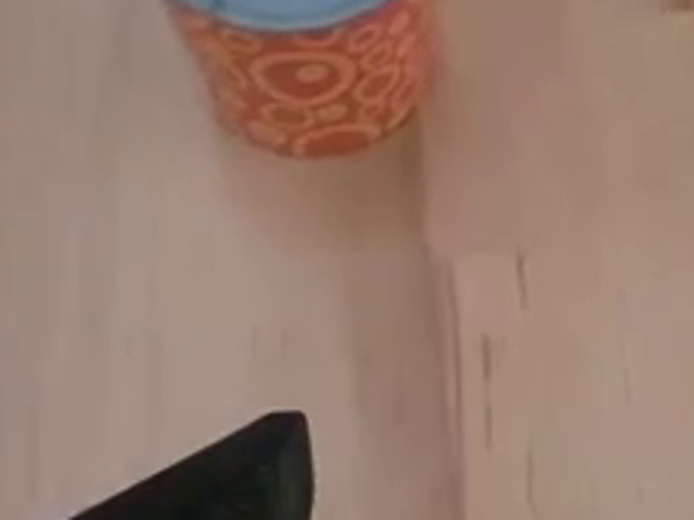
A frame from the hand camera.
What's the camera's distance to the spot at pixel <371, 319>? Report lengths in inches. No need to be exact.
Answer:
The distance from the camera to the spot at pixel <371, 319> comes out to 9 inches.
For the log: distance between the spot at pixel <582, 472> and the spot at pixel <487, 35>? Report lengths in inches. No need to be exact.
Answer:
The real-world distance between the spot at pixel <582, 472> and the spot at pixel <487, 35> is approximately 5 inches.
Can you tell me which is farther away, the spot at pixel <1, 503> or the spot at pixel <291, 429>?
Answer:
Looking at the spot at pixel <1, 503> and the spot at pixel <291, 429>, the one further back is the spot at pixel <1, 503>.
